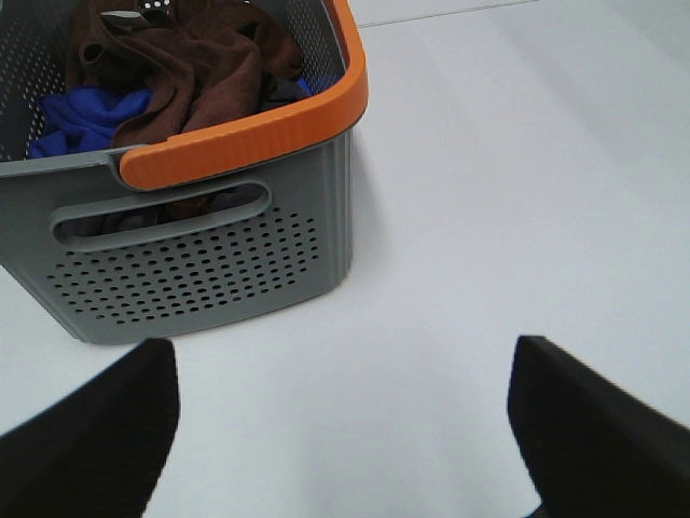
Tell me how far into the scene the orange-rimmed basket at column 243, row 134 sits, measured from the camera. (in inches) approximately 10.6 in
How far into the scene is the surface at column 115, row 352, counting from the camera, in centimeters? approximately 40.7 cm
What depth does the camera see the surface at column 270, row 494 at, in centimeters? approximately 33.5 cm
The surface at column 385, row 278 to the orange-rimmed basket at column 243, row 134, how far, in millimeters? approximately 210 mm
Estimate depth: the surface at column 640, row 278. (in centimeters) approximately 42.8 cm
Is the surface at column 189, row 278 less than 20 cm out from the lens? no
